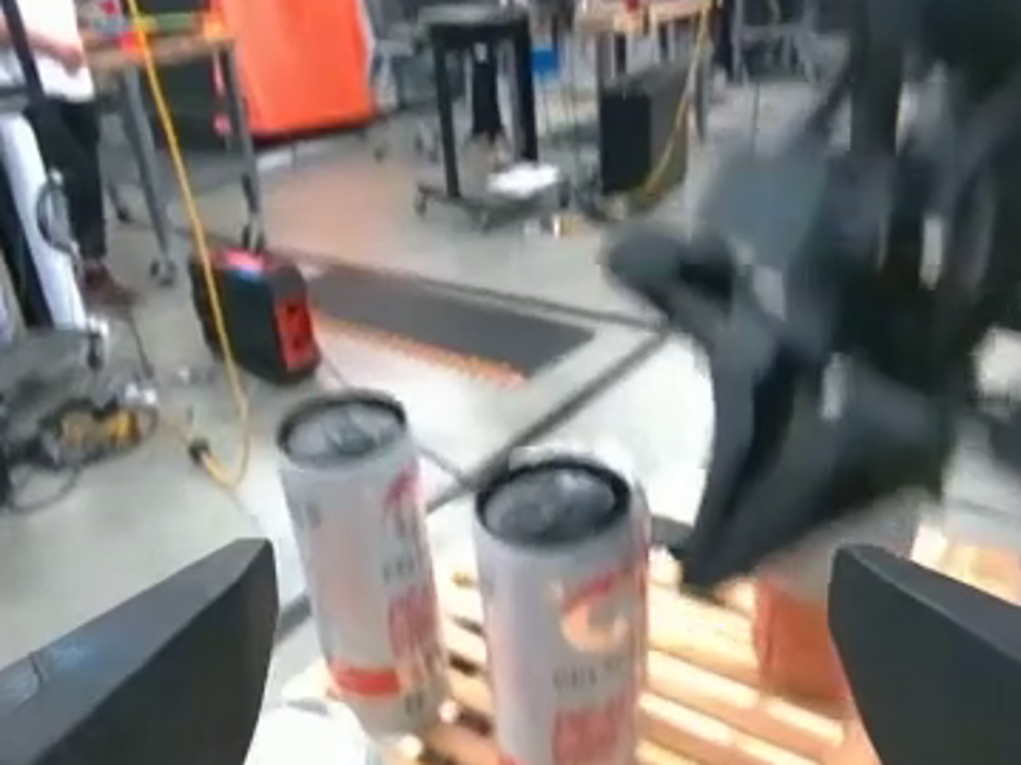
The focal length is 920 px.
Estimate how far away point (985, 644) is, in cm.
7.8
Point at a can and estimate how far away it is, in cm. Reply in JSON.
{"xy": [345, 442], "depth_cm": 36.8}
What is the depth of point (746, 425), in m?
0.278
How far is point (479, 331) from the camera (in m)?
3.387
